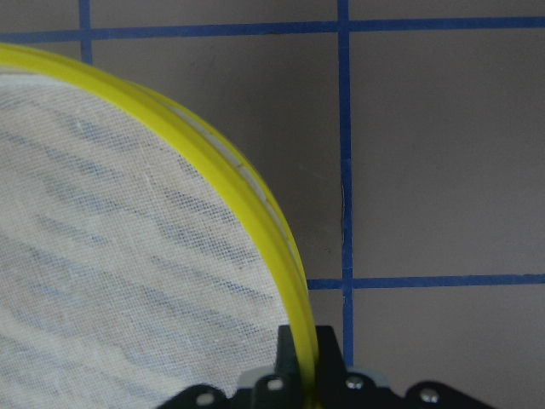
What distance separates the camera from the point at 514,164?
36.9 centimetres

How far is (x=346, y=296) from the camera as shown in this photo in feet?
1.248

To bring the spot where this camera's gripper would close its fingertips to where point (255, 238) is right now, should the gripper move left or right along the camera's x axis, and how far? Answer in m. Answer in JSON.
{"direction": "left", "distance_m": 0.018}

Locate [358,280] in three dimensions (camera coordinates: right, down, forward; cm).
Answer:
(7.7, 7.6, 37.9)

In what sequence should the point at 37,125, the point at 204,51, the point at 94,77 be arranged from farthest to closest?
1. the point at 204,51
2. the point at 37,125
3. the point at 94,77

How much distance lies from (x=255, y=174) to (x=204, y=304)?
6.4 centimetres

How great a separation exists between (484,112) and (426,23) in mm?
99

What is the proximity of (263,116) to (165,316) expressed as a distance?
0.237 metres

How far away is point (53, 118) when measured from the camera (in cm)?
15.4

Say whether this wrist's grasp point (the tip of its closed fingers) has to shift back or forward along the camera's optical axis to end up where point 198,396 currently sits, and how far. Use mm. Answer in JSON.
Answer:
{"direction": "back", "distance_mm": 55}

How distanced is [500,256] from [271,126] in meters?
0.252

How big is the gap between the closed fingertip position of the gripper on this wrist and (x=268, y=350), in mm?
17

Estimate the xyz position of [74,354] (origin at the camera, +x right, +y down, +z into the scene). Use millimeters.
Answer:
(-91, 68, 176)

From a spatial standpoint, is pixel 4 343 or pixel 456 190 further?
pixel 456 190

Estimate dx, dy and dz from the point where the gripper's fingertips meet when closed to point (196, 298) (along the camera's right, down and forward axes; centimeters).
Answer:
(-4.5, -1.9, 0.8)

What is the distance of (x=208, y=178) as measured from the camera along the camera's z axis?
12.4 cm

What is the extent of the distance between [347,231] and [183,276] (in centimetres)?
23.4

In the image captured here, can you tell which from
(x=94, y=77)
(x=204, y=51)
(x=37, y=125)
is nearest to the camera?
(x=94, y=77)

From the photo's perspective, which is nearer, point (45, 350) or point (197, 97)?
point (45, 350)

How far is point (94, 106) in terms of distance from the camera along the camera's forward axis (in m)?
0.153

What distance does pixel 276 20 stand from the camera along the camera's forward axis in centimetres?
35.9

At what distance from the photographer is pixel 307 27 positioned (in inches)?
14.14

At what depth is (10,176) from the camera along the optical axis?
0.163 meters

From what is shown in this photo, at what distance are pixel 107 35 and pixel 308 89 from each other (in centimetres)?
19.1

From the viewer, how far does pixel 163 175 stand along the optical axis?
0.514 ft

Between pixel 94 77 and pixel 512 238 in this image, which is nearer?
pixel 94 77

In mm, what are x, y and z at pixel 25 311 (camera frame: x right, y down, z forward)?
(-112, 49, 174)
